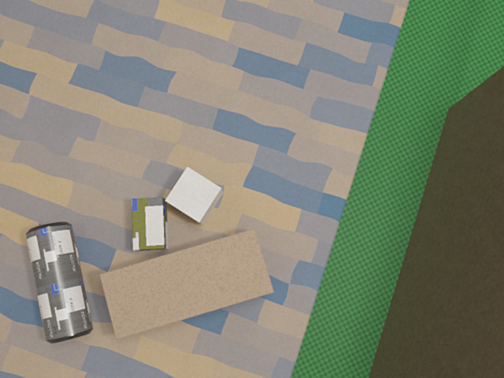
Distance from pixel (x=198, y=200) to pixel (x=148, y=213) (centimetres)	6 cm
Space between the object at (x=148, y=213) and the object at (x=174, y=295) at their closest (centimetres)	1 cm
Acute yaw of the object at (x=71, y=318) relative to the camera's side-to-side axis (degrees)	76°
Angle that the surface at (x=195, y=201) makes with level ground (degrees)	0°
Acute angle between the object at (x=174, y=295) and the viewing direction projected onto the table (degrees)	73°
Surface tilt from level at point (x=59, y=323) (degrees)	1°
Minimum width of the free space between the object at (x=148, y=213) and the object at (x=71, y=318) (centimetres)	7 cm
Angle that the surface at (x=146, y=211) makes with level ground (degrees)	0°
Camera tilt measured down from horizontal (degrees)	83°
